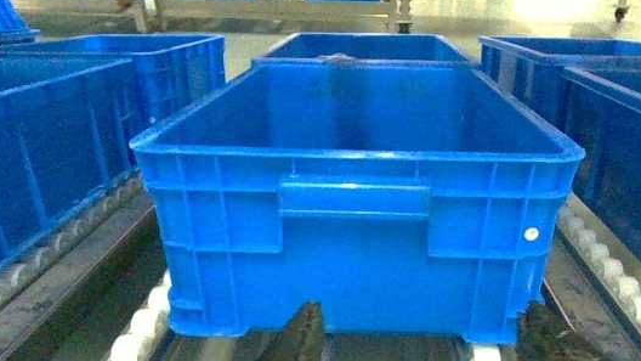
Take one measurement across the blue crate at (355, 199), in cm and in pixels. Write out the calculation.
Actual size ≈ 29.2 cm
Endpoints: (151, 194), (561, 205)
Size in the image = √((561 - 151)² + (205 - 194)²) = 410 px
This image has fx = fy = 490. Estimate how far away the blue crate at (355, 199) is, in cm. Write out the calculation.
Depth = focal length × actual size / size in the image = 490 × 29.2 / 410 = 34.9 cm
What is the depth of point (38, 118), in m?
0.54
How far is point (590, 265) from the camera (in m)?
0.55
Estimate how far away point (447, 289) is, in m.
0.38
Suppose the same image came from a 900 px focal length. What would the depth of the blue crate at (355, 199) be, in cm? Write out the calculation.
Depth = focal length × actual size / size in the image = 900 × 29.2 / 410 = 64.1 cm
